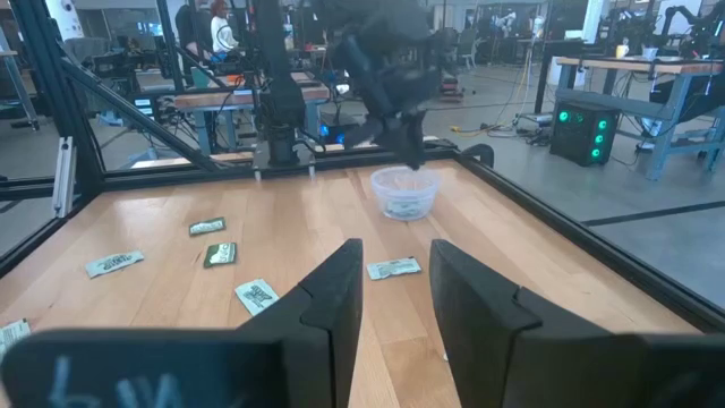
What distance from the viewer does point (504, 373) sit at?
2.48 inches

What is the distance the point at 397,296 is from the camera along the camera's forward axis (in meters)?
0.392

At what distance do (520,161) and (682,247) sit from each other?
1.643 metres

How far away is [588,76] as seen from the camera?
12.557 ft

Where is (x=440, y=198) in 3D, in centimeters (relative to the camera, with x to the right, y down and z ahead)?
(13.1, -0.7, 61.9)

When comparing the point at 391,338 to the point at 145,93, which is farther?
the point at 145,93

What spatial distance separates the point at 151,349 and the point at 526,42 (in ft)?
17.660

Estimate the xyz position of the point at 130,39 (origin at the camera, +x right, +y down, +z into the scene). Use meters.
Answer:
(-1.410, -0.997, 2.220)

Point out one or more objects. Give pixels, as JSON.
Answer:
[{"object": "clear cup", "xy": [404, 192]}]

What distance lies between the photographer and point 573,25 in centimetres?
362.5

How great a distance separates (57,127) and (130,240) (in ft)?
0.986

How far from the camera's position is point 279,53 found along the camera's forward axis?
2.172ft

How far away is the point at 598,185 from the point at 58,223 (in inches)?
137.54

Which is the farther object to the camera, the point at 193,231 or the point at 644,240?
the point at 644,240

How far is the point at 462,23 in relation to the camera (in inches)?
187.54

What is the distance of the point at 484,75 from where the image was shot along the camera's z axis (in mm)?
4943

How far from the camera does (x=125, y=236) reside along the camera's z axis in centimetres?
53.5
